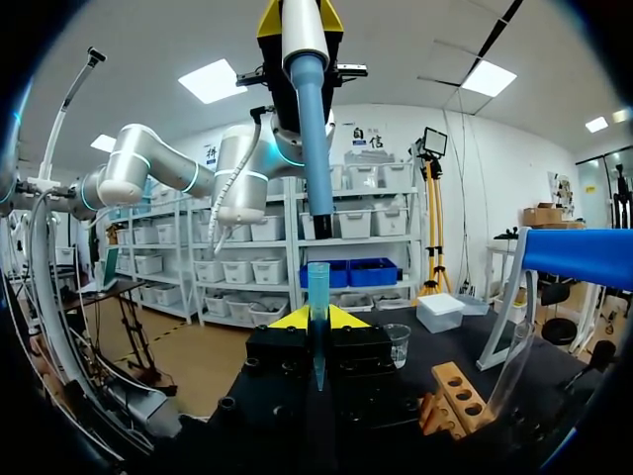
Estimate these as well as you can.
(1) How far does the spot at 151,311 lie from the point of view of this shot?
A) 1.4 metres
B) 2.1 metres
Solution: B
(2) How far does the spot at 361,282 lie from the point of view of this shot?
A) 5.0 metres
B) 2.9 metres
C) 1.7 metres
D) 8.6 metres
Solution: C
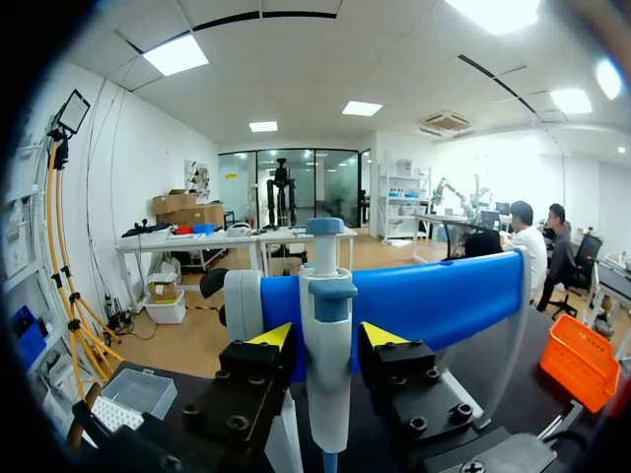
(3) How far does the spot at 486,251 lie from the point of view of this shot?
A) 0.7 metres
B) 0.3 metres
C) 0.5 metres
D) 0.9 metres
Solution: D
(4) How far does the spot at 166,265 lie from the point of view of this shot?
A) 2.1 metres
B) 1.3 metres
Solution: A
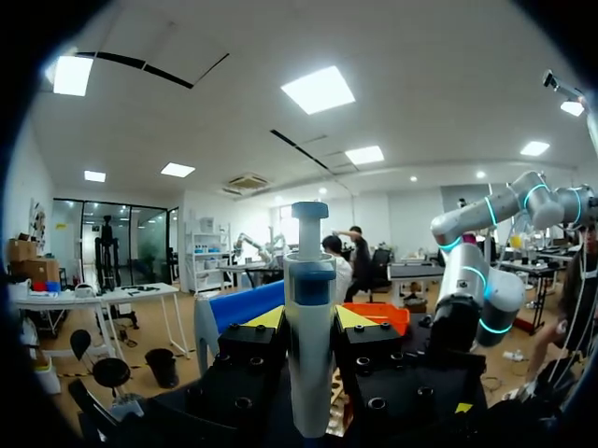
(5) How far does the spot at 347,196 lie from the point of view of this shot?
A) 20.0 metres
B) 37.4 metres
C) 10.7 metres
D) 5.7 metres
Solution: D
(6) How far does the spot at 271,248 lie from the point of view of this shot?
A) 1.7 metres
B) 7.2 metres
C) 3.5 metres
Solution: C
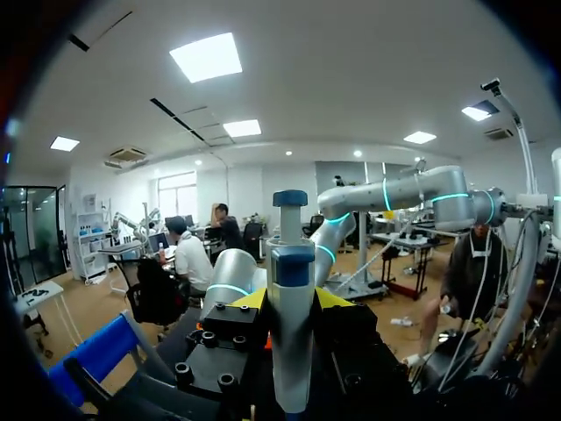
(7) How far does the spot at 376,123 lie from the point of view of this shot?
A) 2.0 metres
B) 2.8 metres
C) 1.4 metres
D) 3.9 metres
Solution: B
(8) How far does the spot at 368,292 lie from the point of view of this shot?
A) 3.0 metres
B) 2.1 metres
Solution: B
